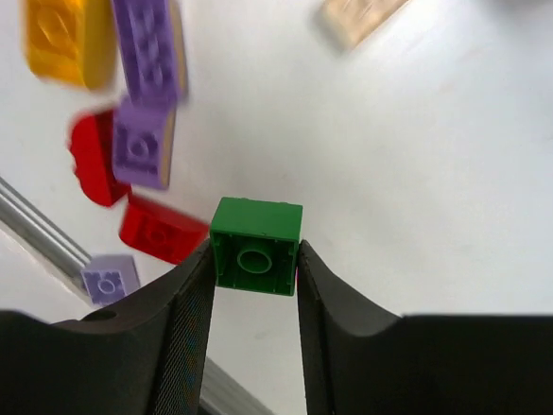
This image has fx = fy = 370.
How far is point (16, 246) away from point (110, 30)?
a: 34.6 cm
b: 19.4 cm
b
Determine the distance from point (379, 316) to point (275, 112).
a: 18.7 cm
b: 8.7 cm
a
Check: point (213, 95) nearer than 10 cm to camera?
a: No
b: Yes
a
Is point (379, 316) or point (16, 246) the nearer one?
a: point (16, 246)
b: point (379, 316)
b
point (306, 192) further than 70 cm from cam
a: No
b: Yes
a
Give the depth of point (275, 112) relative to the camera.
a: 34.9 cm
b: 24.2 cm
b
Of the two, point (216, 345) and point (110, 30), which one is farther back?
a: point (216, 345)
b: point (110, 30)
a
